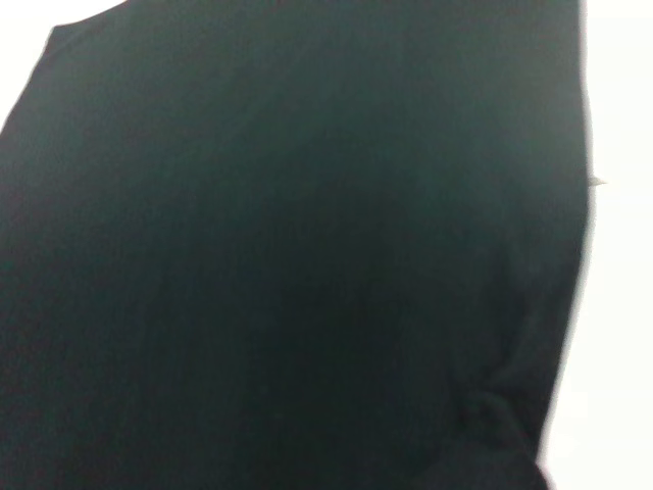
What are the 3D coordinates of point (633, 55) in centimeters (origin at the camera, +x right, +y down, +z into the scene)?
(16.5, -10.5, 34.2)

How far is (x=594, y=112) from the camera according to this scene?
333 millimetres

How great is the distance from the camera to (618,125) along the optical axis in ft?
1.060

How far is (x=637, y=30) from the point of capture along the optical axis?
0.351 meters

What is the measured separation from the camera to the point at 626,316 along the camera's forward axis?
27.0 cm

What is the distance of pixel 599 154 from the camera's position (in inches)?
12.53

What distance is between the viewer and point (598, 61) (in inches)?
13.79

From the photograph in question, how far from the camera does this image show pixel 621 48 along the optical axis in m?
0.348

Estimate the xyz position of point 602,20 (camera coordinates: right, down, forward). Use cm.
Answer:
(15.7, -13.2, 36.4)

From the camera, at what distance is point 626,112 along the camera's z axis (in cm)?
32.5
